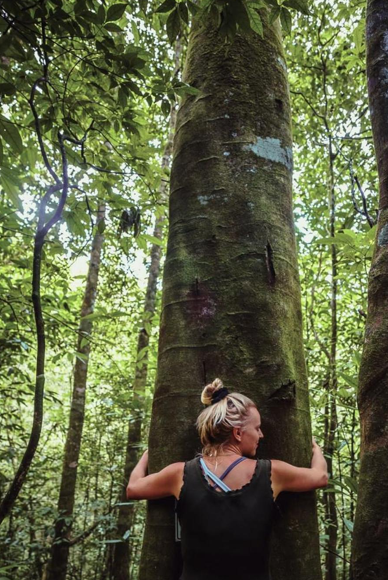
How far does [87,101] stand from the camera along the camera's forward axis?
289 cm

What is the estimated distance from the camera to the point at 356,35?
336 centimetres

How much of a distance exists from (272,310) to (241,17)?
1.24 m

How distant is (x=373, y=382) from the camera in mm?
1451

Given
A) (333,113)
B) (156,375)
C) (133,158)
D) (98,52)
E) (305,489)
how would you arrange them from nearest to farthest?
(305,489)
(156,375)
(98,52)
(133,158)
(333,113)

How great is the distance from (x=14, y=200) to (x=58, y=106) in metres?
0.98

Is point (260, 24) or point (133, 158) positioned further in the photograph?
point (133, 158)

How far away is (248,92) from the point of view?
8.77 ft

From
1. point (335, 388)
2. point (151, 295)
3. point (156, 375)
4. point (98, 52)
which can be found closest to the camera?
point (156, 375)

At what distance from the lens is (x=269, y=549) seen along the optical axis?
1583mm

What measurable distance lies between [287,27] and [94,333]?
309 inches

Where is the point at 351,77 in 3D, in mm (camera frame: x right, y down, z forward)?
(2358, -3095, 6160)

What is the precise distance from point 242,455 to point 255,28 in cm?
181

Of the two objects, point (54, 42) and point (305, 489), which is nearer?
point (305, 489)

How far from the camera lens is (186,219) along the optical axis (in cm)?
240

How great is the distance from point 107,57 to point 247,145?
862mm

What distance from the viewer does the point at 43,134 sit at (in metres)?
2.65

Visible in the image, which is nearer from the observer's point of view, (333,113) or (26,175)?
(26,175)

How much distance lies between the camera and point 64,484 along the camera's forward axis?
6263 millimetres

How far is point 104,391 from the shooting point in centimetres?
1003

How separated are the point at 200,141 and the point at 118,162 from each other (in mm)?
1369

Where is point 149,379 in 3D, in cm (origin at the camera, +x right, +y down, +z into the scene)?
(-97, 206, 889)

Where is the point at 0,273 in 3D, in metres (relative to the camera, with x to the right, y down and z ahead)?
(-2.80, -0.19, 6.17)
